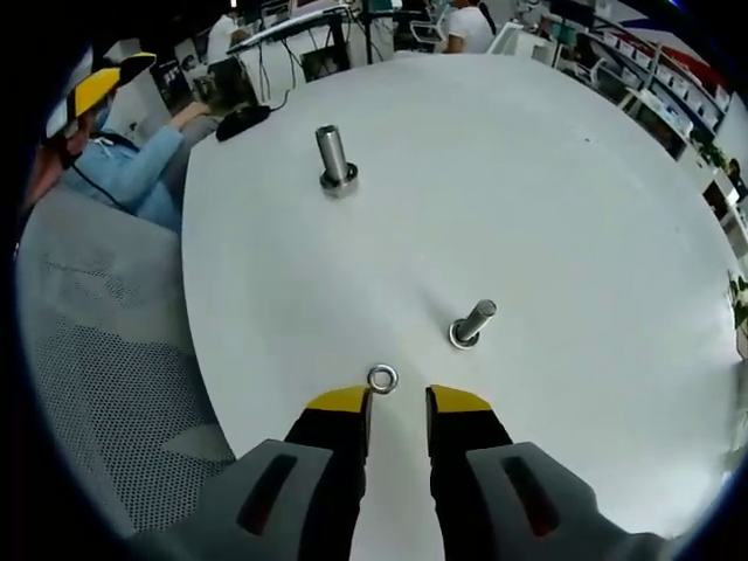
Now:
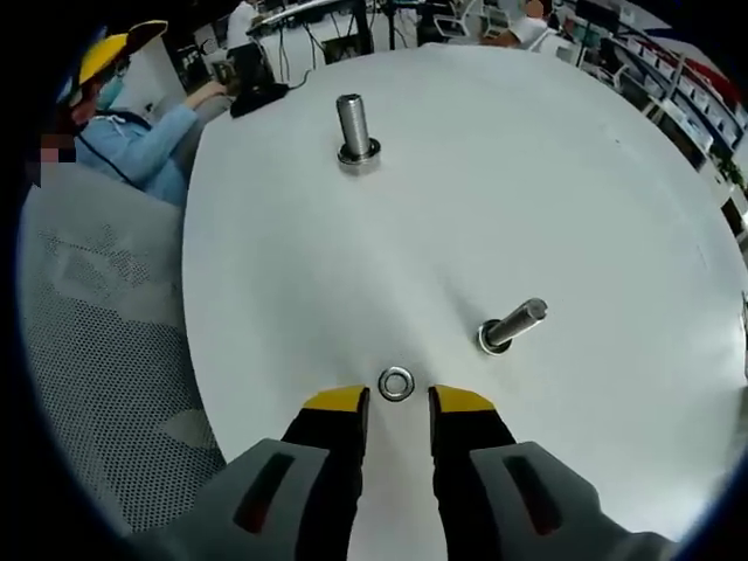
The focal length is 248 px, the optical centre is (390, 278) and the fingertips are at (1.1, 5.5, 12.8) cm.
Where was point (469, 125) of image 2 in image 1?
[440, 140]
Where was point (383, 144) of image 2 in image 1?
[359, 166]
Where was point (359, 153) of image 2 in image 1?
[339, 179]
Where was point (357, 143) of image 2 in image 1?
[336, 170]
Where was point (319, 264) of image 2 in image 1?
[308, 280]
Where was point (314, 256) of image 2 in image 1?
[304, 273]
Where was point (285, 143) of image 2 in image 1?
[271, 167]
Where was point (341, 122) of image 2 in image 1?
[321, 151]
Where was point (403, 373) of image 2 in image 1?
[388, 369]
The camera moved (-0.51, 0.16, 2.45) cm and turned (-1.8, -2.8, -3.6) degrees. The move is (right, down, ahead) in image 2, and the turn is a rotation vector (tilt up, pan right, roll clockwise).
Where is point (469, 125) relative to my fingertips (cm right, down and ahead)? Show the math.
Same point in image 1: (440, 140)
Lens distortion: too large to triangulate
Depth ≈ 22.0 cm
Right of the camera ≈ 8.5 cm
Down from the camera ≈ -16.5 cm
From the fingertips = (right, down, depth) - fingertips = (8.5, -16.5, 22.0) - (1.1, 5.5, 12.8) = (7.4, -22.0, 9.2) cm
Between the fingers? no
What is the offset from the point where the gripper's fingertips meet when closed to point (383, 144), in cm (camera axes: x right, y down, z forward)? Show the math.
Same point in image 1: (359, 166)
Lens distortion: too large to triangulate
Depth ≈ 21.0 cm
Right of the camera ≈ -0.6 cm
Down from the camera ≈ -12.8 cm
From the fingertips = (right, down, depth) - fingertips = (-0.6, -12.8, 21.0) - (1.1, 5.5, 12.8) = (-1.7, -18.3, 8.2) cm
Between the fingers? no
